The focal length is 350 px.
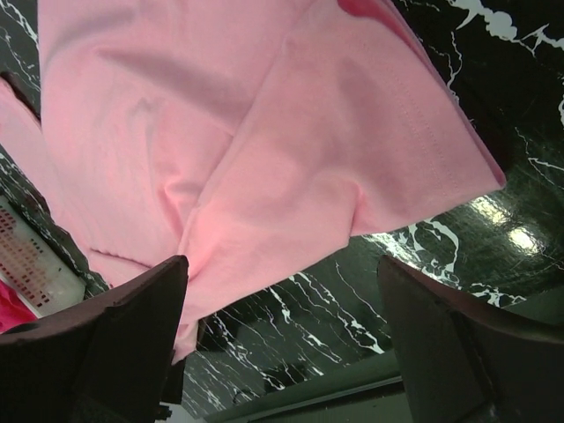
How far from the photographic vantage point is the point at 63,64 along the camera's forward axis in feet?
1.081

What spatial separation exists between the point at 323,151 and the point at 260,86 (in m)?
0.058

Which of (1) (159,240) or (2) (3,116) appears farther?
(2) (3,116)

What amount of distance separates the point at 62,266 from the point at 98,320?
0.756 meters

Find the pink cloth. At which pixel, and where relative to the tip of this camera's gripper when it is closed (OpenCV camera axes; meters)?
(291, 140), offset (0.005, -0.067, 0.069)

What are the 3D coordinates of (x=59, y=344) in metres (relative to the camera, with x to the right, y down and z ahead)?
(-0.042, 0.024, 0.064)

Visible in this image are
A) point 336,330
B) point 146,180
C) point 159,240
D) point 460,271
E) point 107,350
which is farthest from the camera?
point 159,240

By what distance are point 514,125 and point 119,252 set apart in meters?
0.510

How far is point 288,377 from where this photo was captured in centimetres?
42.8

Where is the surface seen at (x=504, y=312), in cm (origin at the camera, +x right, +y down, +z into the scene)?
(5.4, 2.4, 8.4)

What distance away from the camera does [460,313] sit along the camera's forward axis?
8.2 cm

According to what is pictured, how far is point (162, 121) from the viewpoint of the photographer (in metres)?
0.288

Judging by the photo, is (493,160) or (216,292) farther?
(216,292)

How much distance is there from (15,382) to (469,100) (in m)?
0.187

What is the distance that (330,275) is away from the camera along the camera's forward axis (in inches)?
11.14

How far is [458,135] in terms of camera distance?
6.48 inches

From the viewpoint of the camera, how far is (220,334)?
0.471 meters

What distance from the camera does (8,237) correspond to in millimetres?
671
